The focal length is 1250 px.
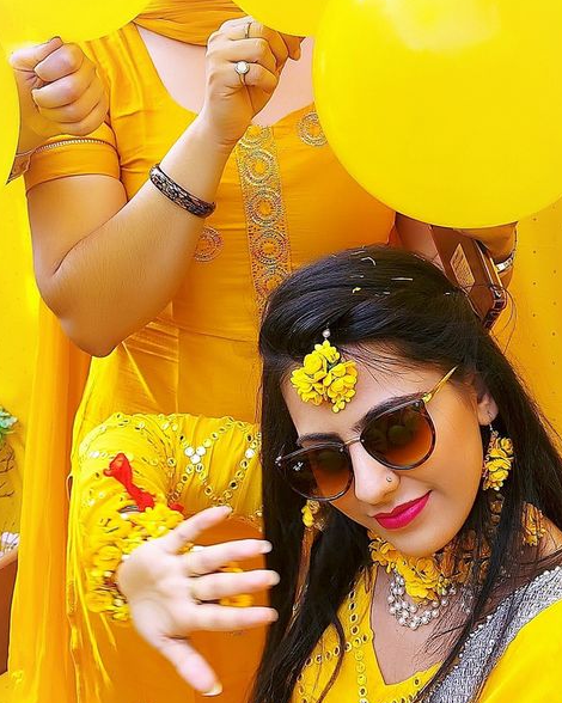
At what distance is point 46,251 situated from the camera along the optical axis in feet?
4.91

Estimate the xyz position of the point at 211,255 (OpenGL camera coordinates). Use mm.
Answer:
(-87, 120, -1563)

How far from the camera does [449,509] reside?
125 cm

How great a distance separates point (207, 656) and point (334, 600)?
1.21 ft

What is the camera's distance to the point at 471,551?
131 centimetres

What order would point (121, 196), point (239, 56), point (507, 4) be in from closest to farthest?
point (507, 4), point (239, 56), point (121, 196)

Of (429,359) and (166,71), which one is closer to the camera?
(429,359)

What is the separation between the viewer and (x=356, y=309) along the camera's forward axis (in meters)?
1.30

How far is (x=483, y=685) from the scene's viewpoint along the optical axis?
4.12 ft

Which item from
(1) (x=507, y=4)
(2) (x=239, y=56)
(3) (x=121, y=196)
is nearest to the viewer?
(1) (x=507, y=4)

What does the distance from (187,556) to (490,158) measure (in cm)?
50

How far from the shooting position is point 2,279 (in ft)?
8.76

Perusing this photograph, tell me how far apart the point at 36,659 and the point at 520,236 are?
1.06 metres

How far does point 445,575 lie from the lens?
1.31m

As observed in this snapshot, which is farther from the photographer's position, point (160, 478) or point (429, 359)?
point (160, 478)

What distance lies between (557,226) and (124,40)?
2.59 feet

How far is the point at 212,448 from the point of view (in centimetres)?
160

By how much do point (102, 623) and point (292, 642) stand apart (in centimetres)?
40

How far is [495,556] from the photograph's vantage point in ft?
4.24

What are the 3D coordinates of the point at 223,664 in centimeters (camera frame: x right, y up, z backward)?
(-8, -43, -173)

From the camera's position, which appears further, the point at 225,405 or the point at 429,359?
the point at 225,405

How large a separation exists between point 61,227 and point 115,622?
549 mm

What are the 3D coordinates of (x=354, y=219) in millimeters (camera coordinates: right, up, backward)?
(93, 166, -1574)
